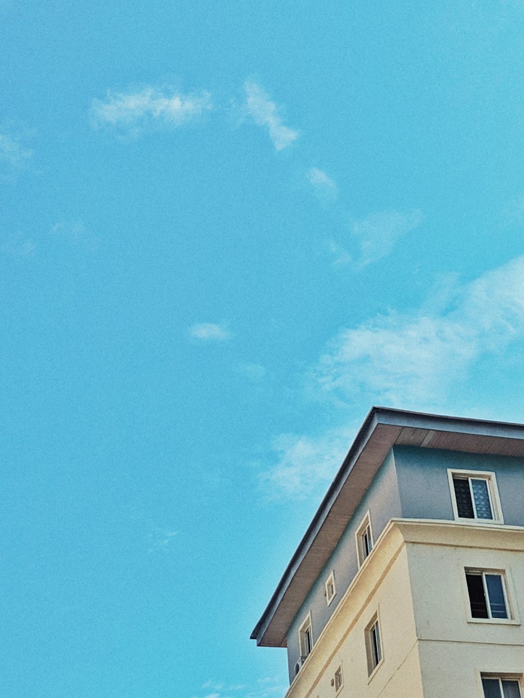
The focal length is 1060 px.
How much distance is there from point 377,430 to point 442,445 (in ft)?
8.91

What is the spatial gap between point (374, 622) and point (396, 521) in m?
4.12

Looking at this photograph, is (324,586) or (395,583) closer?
(395,583)

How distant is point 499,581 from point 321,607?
949 centimetres

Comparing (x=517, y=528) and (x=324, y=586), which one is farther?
(x=324, y=586)

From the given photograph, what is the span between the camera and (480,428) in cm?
3844

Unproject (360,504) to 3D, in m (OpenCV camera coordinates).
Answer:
(3.78, 5.97, 40.66)

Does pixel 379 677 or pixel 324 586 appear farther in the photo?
pixel 324 586

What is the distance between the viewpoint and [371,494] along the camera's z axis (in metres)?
39.7

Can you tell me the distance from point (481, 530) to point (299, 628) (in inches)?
475

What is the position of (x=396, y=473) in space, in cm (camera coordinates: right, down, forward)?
(478, 443, 3763)

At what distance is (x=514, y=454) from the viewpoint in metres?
39.2

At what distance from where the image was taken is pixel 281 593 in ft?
150

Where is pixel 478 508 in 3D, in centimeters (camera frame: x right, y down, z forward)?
(769, 565, 3748)

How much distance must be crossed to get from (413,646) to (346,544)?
812 centimetres

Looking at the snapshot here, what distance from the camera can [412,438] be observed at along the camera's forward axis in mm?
38130

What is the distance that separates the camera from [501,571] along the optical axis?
118 ft

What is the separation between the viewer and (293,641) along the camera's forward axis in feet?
151

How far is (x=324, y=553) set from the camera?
43.1 metres

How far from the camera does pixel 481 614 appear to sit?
114 feet

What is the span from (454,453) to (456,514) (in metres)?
2.59
